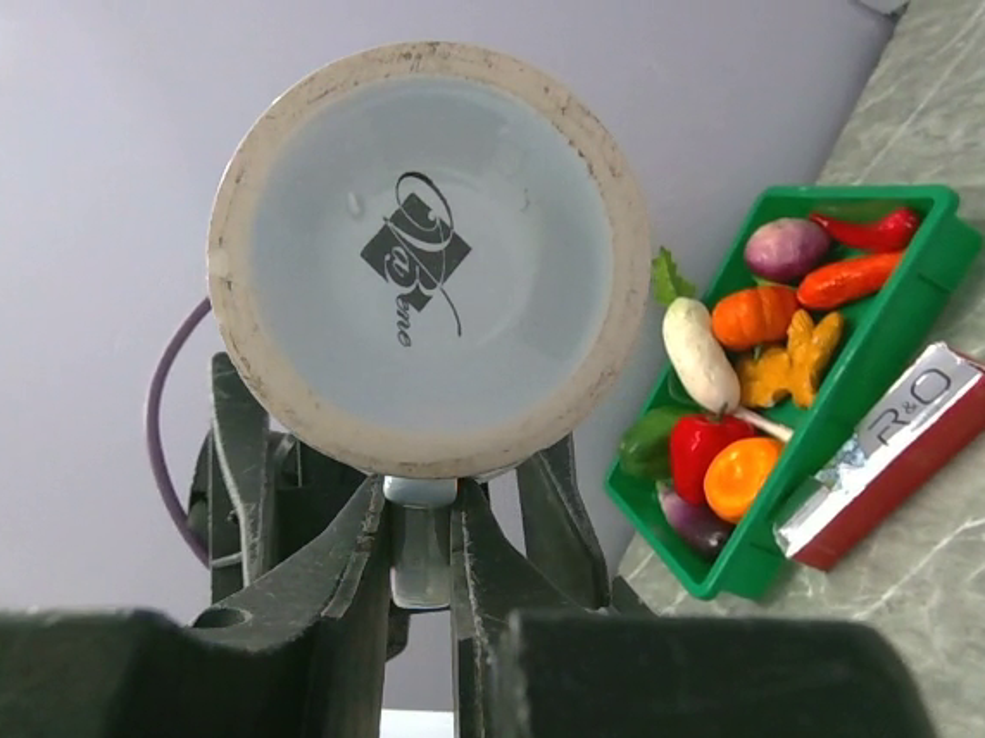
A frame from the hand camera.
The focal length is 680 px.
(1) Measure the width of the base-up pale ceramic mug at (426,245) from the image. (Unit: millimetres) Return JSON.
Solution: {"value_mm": 66}
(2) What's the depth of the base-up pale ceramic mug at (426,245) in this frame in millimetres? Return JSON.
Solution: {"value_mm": 105}
